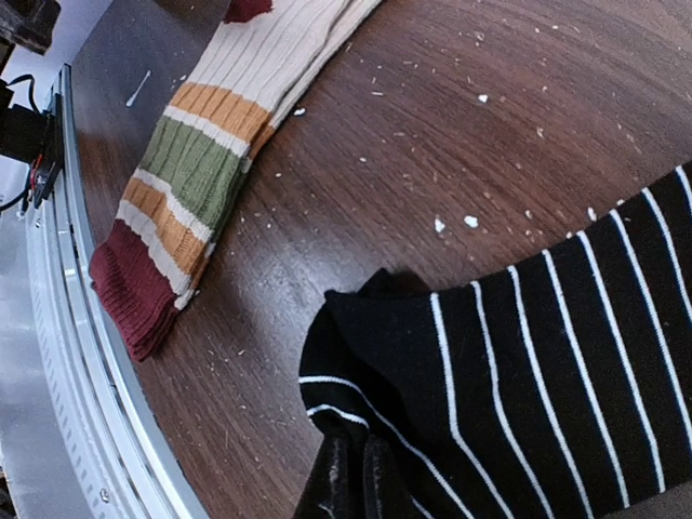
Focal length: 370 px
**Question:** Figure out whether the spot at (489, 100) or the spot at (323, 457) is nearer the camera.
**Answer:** the spot at (323, 457)

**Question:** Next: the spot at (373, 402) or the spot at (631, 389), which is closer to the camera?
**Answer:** the spot at (631, 389)

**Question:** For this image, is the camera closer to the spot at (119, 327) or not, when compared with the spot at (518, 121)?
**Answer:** no

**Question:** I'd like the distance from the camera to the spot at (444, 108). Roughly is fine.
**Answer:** approx. 0.11 m

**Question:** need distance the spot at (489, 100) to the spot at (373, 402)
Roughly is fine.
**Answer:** approx. 0.10 m

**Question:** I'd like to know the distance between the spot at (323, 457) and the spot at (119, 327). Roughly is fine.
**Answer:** approx. 0.12 m

